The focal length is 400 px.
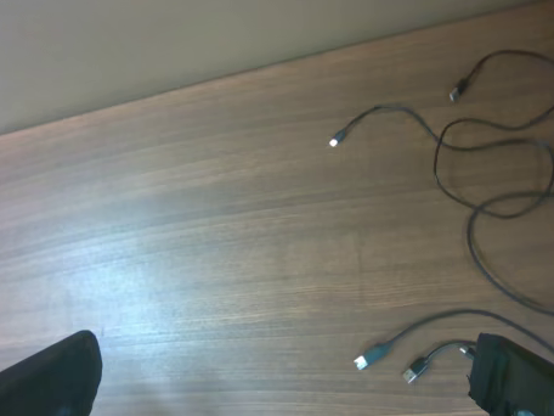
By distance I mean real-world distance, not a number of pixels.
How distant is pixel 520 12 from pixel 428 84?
16.7 centimetres

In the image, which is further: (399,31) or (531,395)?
(399,31)

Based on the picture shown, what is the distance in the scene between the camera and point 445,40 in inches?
22.02

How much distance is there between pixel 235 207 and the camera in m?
0.575

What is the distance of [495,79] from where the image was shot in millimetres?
523

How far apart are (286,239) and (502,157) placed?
0.987 feet

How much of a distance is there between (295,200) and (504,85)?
0.323 m

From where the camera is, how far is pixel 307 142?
1.878ft

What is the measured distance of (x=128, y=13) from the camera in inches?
20.82

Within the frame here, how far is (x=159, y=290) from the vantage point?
0.571 meters

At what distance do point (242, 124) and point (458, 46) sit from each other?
1.100 ft

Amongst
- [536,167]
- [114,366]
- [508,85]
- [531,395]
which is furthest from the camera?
[114,366]

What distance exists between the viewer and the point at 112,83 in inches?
25.81

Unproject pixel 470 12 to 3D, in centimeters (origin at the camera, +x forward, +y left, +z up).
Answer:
(56.3, -28.5, 28.6)

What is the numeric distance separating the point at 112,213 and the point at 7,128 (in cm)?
31.0

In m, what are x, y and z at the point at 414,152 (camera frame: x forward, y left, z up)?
(0.525, -0.187, 0.075)

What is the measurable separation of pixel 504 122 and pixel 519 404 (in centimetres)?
51.7

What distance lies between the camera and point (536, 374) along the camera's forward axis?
72 millimetres

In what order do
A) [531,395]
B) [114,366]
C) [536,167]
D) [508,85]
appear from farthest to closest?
[114,366] > [508,85] > [536,167] > [531,395]

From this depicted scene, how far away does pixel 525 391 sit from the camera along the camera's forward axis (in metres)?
0.075

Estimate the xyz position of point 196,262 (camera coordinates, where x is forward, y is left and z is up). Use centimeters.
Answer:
(56.7, 11.4, -7.7)

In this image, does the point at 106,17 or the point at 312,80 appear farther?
the point at 312,80

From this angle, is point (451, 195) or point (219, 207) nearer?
point (451, 195)
